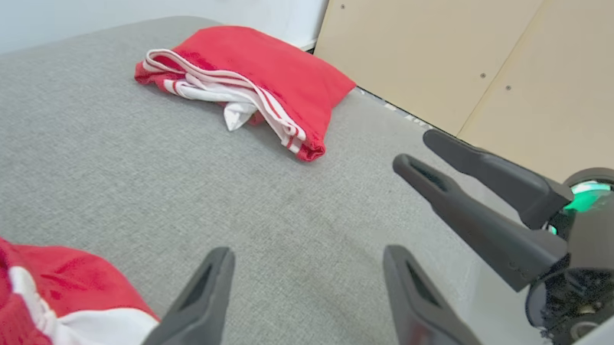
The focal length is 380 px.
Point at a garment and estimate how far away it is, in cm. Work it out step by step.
Pixel: (233, 66)
Edge pixels: (174, 48), (330, 119)
Size in the image = √((330 − 174)² + (119 − 48)²) = 171 px
Actual size ≈ 16.2 cm
Distance = focal length × actual size ÷ size in the image = 380 × 16.2 ÷ 171 = 36.0 cm
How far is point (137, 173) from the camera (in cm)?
25.5
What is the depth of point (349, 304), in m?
0.242
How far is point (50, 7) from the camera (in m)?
0.519
